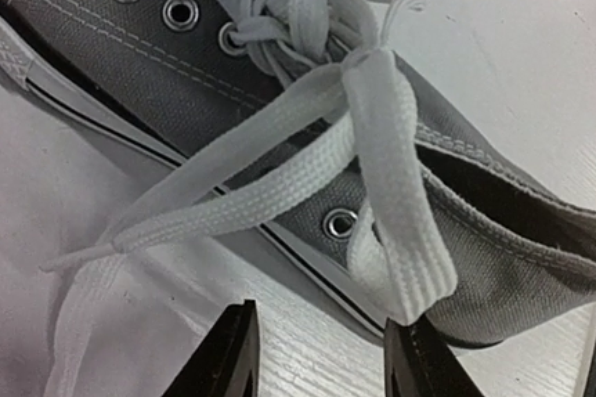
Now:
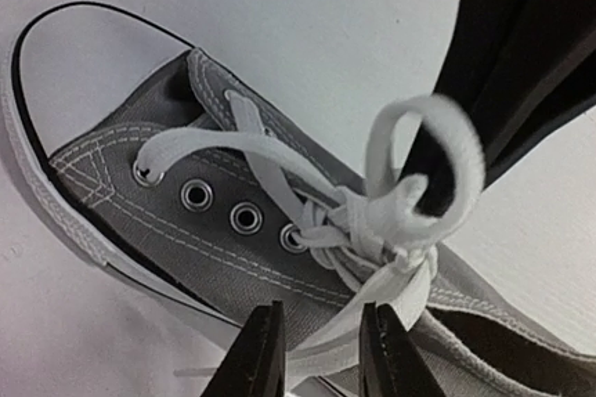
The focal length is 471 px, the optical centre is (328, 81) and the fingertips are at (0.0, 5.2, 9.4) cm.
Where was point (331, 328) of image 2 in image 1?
[257, 122]
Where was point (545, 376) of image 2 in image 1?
[540, 229]
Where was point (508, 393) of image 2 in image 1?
[494, 243]
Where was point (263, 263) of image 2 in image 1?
[196, 63]
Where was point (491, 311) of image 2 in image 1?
[468, 152]
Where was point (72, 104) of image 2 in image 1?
out of view
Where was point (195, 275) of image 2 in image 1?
[116, 71]
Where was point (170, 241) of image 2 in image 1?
[91, 30]
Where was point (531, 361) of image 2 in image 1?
[523, 212]
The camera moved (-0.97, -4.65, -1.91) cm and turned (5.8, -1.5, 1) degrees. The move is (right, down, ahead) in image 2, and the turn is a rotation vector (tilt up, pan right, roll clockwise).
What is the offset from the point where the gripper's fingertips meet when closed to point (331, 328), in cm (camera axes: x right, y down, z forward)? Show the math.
Match in image 1: (257, 122)
Lens distortion: too large to triangulate
Depth by eye ≈ 11.6 cm
Right of the camera ≈ 0.1 cm
Down from the camera ≈ 6.7 cm
From the fingertips = (right, down, depth) - fingertips = (0.1, 6.7, 11.6) - (0.0, 5.2, 9.4) = (0.1, 1.5, 2.2) cm
Between the fingers? no
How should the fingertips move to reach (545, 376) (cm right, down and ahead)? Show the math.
Match in image 1: (540, 229)
Lens distortion: too large to triangulate
Depth by eye ≈ 12.5 cm
Right of the camera ≈ 7.3 cm
Down from the camera ≈ 9.9 cm
From the fingertips = (right, down, depth) - fingertips = (7.3, 9.9, 12.5) - (0.0, 5.2, 9.4) = (7.3, 4.7, 3.1) cm
Between the fingers? no
